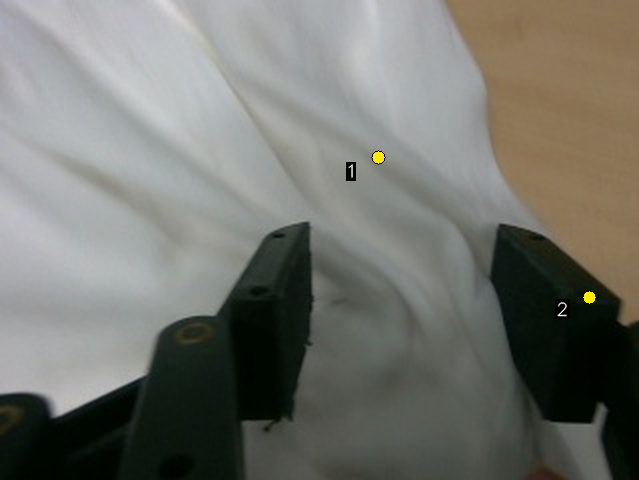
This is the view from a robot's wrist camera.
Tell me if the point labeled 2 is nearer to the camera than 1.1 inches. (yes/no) No.
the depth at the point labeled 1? 5.0 inches.
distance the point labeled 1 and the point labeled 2 2.9 inches.
